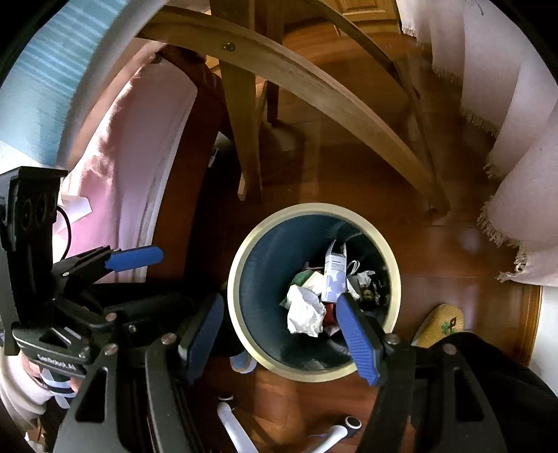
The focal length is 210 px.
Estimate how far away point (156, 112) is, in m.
0.37
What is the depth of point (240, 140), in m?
0.31
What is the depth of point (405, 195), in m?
0.45
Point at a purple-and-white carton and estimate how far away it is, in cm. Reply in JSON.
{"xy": [335, 277], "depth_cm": 37.0}
